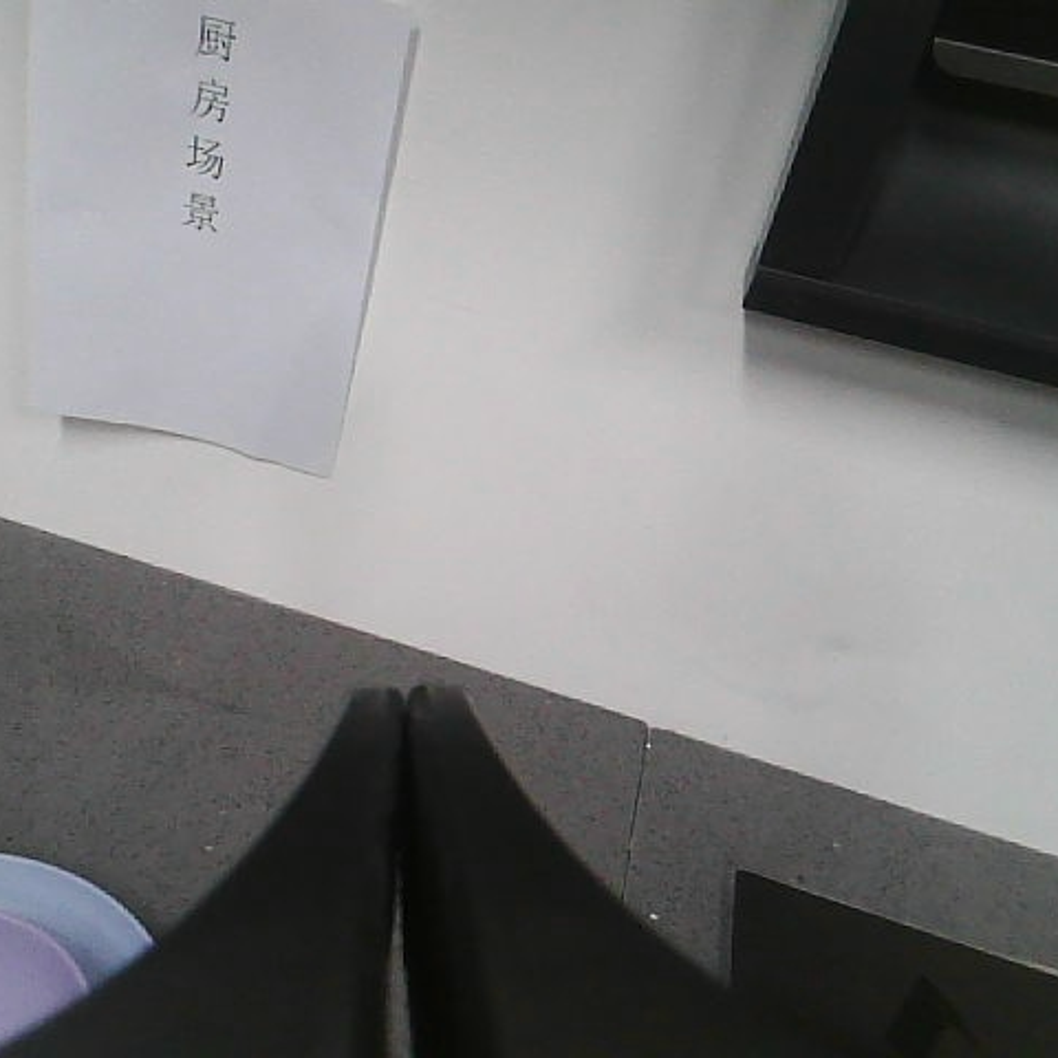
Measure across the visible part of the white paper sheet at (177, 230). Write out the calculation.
Real size ~ 21.1 cm
Edge pixels: (29, 226), (375, 237)
Size in pixels = sqrt((375 - 29)**2 + (237 - 226)**2) = 346 px
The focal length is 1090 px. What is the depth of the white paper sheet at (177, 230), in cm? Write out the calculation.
Depth = focal length * real size / size in pixels = 1090 * 21.1 / 346 = 66.5 cm
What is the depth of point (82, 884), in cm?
52.3
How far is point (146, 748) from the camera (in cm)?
64.7
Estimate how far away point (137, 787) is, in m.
0.620
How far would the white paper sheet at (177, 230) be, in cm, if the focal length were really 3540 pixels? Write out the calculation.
Depth = focal length * real size / size in pixels = 3540 * 21.1 / 346 = 215.9 cm
